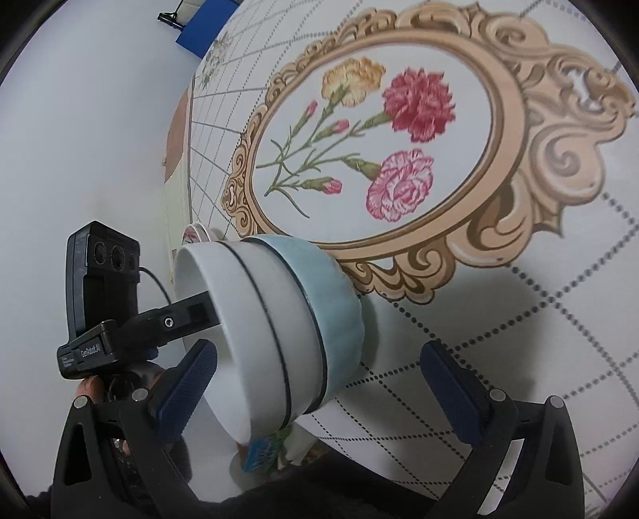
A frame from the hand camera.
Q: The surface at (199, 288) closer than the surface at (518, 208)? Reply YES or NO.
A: NO
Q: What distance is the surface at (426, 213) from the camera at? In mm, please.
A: 115 mm
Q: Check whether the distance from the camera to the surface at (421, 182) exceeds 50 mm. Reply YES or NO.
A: YES
